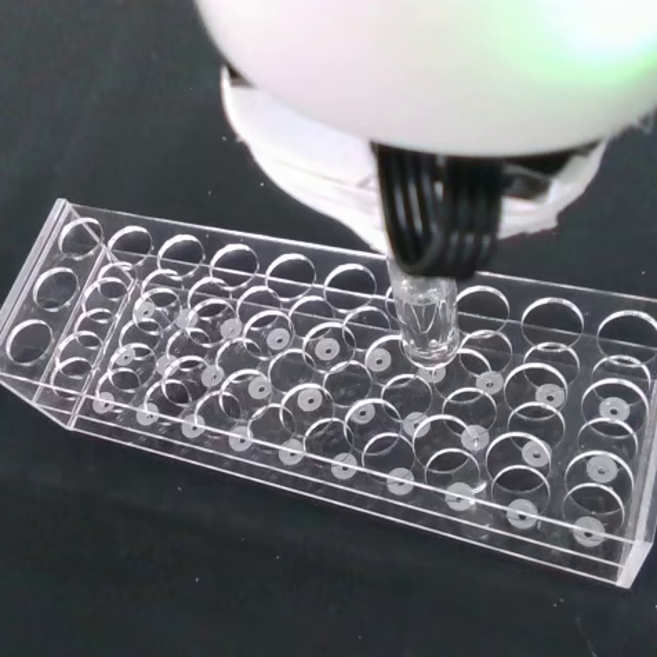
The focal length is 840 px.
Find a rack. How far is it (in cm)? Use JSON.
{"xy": [348, 400], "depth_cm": 33.2}
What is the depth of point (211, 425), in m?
0.346
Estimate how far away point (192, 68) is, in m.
0.449
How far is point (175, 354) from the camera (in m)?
0.356
